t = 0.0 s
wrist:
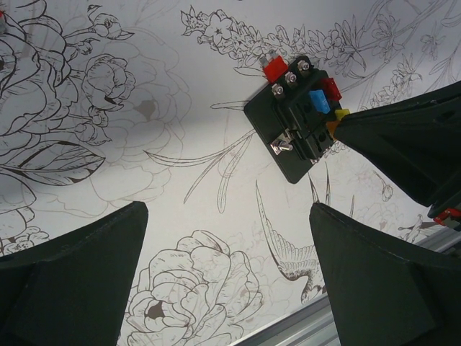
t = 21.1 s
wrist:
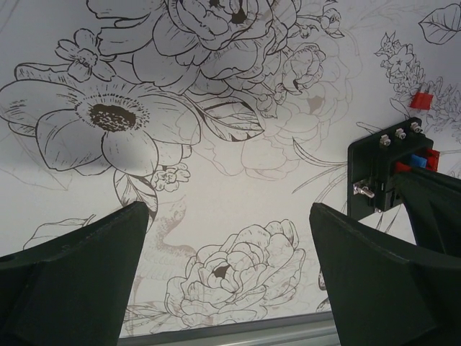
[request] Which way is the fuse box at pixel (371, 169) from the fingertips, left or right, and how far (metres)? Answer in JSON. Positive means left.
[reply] {"left_m": -0.125}
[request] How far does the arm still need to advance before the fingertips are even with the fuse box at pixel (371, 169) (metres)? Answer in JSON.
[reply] {"value_m": 0.073}
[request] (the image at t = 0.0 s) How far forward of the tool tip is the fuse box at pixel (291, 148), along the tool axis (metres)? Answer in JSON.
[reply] {"value_m": 0.084}
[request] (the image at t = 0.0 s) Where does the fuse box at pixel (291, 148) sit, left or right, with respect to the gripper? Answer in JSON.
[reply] {"value": "right"}
